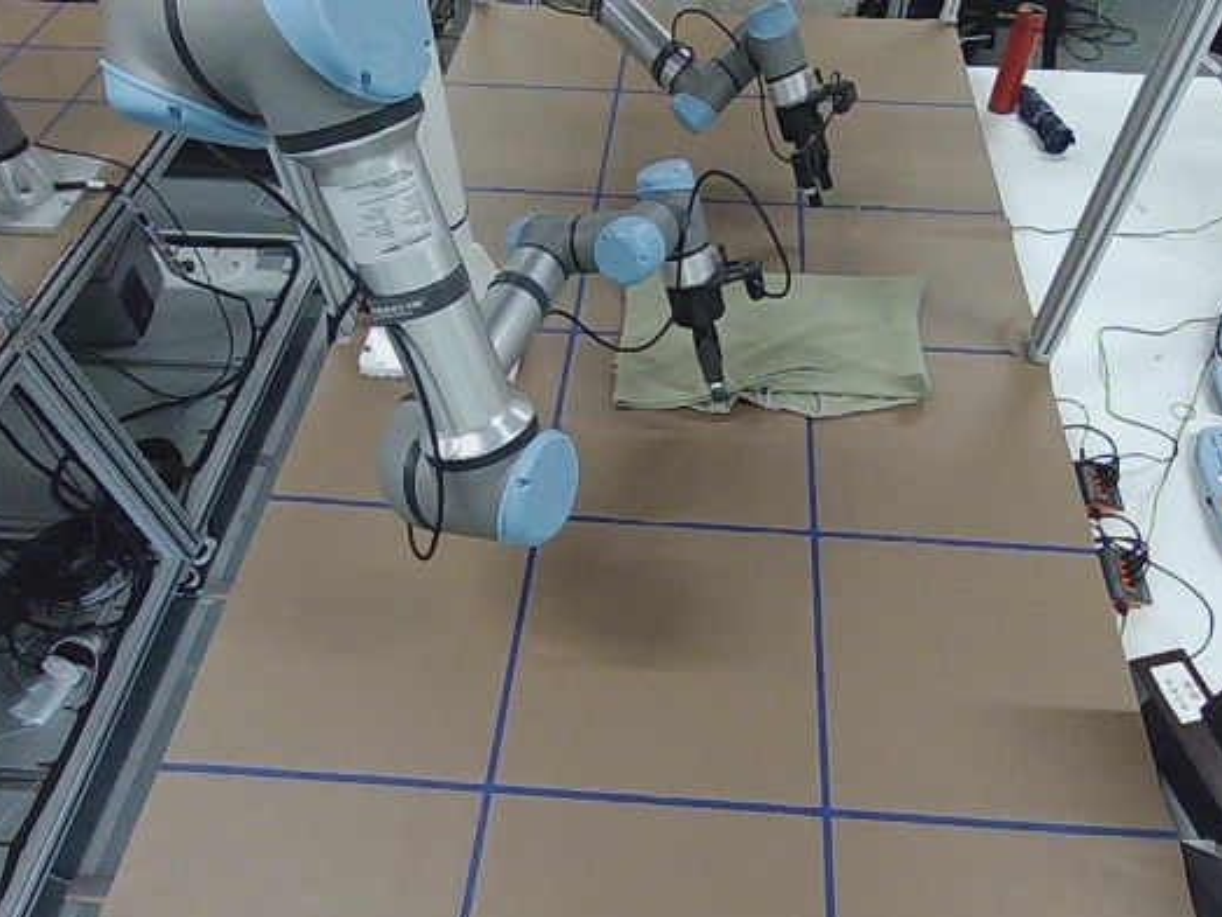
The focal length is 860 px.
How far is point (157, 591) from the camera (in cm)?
202.3
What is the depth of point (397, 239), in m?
0.678
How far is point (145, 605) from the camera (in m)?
2.001
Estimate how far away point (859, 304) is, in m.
1.515
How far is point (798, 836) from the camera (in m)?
0.993
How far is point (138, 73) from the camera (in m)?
0.631
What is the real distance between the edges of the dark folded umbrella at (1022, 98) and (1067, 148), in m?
0.200
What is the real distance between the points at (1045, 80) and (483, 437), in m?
2.093
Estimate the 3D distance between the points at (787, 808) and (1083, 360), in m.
1.088
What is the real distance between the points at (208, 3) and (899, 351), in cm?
112.1
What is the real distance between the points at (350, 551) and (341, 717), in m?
0.255
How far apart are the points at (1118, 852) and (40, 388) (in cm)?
189.0
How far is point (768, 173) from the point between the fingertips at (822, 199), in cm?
25.9
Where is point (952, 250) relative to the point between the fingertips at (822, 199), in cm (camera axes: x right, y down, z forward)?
25.9, 7.0, 6.6
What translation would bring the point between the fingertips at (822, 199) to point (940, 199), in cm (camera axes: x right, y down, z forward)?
26.7, -6.3, 15.6
